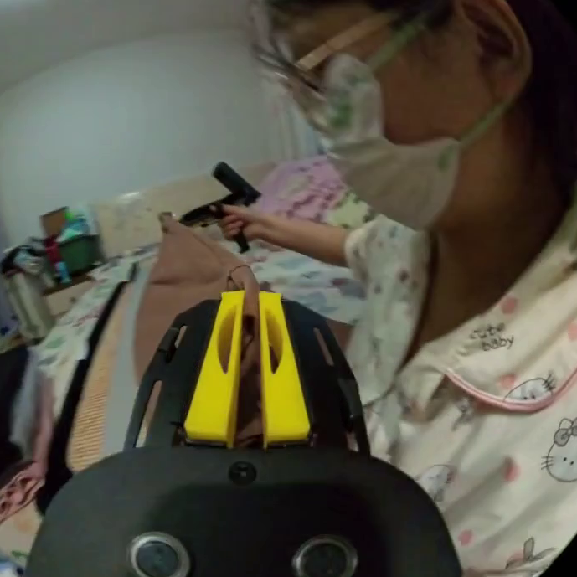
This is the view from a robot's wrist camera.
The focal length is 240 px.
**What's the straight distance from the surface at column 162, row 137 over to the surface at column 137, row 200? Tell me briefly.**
Looks like 88 centimeters.

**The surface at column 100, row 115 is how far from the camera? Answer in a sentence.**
It's about 181 centimeters away.

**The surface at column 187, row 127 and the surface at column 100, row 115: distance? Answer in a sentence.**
It comes to 117 centimeters.

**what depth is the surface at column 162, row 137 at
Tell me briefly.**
Close to 234 centimeters.

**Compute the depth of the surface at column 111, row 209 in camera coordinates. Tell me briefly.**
Looks like 232 centimeters.

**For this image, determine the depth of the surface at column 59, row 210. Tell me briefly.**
Looks like 189 centimeters.

